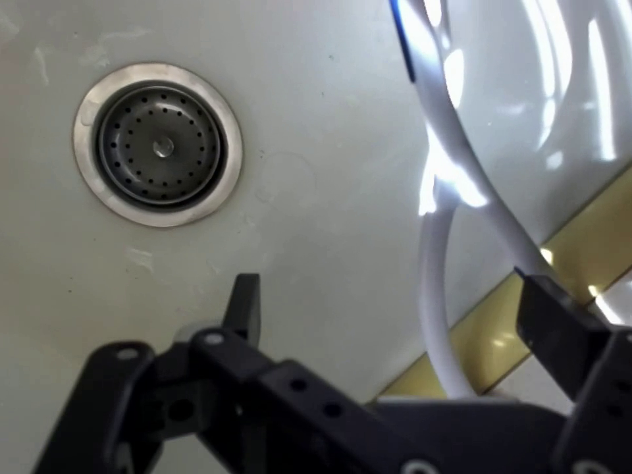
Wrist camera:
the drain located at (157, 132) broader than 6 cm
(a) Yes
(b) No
a
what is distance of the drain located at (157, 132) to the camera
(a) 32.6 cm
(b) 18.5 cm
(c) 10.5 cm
a
